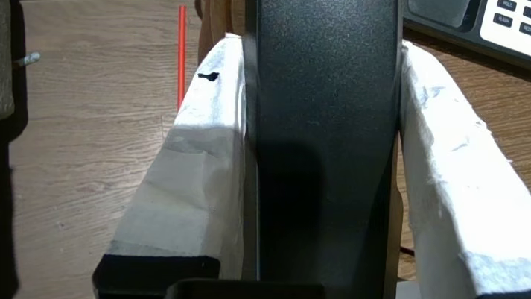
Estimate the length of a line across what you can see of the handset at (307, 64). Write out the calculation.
Actual size ≈ 2.6 cm
Edges: (258, 64), (397, 64)
Apparent size = 397 - 258 = 139 px
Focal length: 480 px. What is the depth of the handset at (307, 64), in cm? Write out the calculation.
Depth = focal length * actual size / apparent size = 480 * 2.6 / 139 = 9.0 cm
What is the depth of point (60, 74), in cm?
91.8
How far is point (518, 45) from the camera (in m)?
0.352
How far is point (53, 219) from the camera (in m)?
0.847
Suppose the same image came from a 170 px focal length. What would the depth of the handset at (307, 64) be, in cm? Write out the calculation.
Depth = focal length * actual size / apparent size = 170 * 2.6 / 139 = 3.2 cm
